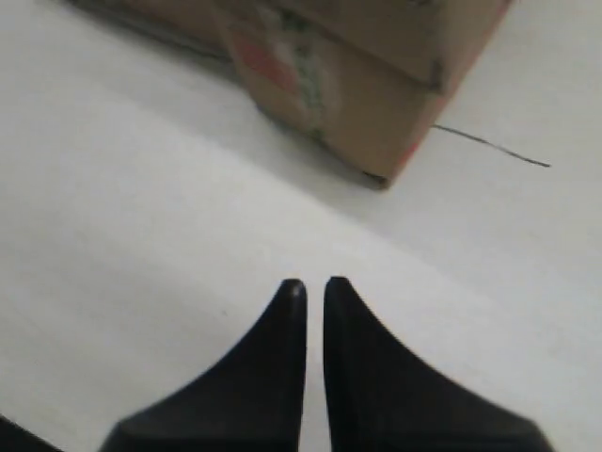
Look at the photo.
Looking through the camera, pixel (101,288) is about 35.1 cm away.
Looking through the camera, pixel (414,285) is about 34.9 cm away.
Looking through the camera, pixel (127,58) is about 39.4 cm away.
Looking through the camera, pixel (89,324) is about 34.5 cm away.
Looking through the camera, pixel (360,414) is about 6.0 cm away.
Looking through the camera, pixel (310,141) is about 37.6 cm away.
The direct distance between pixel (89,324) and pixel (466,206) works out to 29.9 cm.
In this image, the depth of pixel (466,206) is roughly 36.6 cm.
